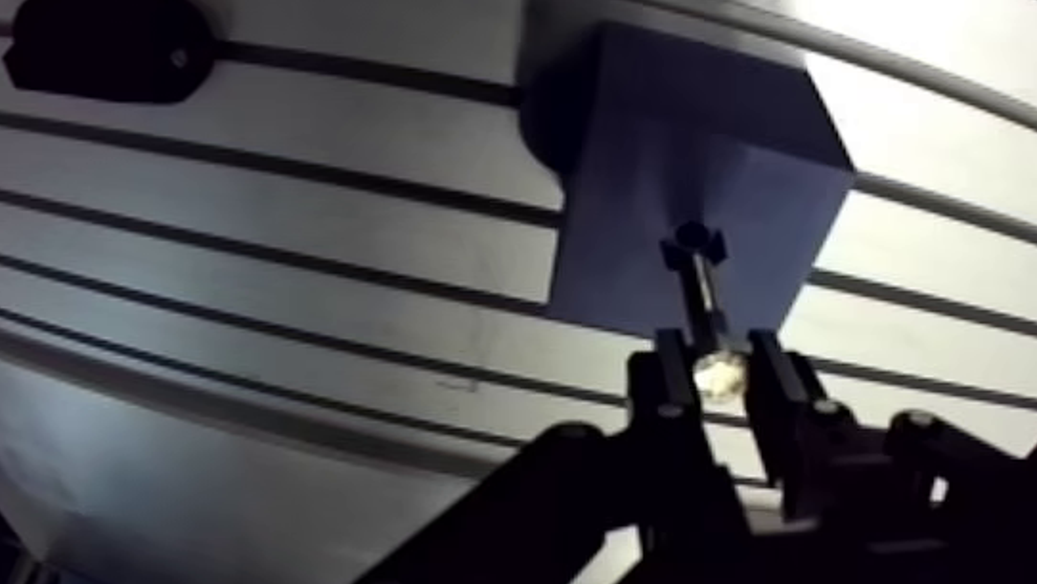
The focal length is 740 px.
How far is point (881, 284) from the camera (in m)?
0.30
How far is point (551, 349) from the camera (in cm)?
34.2
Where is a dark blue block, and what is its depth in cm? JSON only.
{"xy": [682, 129], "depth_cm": 18.9}
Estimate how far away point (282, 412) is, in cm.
39.5
